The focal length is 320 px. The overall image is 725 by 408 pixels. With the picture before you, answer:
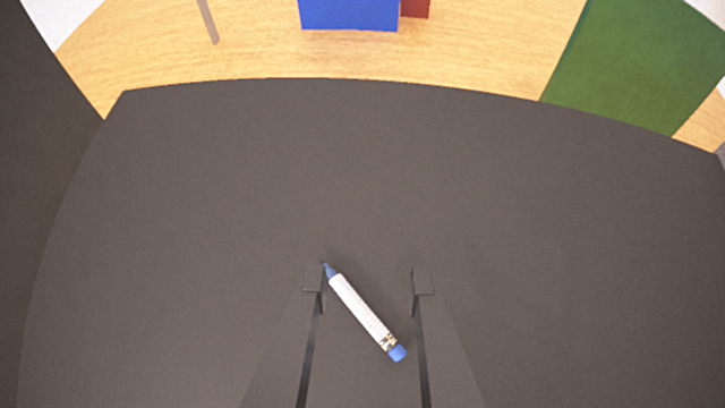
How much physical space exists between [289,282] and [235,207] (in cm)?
8.6

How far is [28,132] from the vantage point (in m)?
0.272

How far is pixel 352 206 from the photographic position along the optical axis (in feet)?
0.864

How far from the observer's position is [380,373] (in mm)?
202

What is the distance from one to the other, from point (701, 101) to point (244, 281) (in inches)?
75.06

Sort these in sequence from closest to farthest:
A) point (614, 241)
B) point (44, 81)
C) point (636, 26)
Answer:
point (614, 241), point (44, 81), point (636, 26)

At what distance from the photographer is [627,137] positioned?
0.303 m

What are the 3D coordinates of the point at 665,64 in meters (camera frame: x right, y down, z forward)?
(1.230, -0.568, 0.766)

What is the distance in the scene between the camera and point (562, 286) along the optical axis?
226 millimetres

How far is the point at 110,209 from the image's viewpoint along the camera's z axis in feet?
0.872

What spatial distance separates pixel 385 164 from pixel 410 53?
179.2cm

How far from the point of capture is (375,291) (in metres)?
0.230

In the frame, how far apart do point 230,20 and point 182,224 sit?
100.34 inches

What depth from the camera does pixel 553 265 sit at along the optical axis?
0.769 ft

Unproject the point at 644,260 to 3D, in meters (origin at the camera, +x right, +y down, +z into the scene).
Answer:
(0.289, 0.058, 0.230)

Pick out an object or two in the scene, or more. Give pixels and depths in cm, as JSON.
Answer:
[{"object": "pen", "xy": [365, 314], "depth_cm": 21.2}]

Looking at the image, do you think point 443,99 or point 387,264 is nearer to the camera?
point 387,264

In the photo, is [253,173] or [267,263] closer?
[267,263]
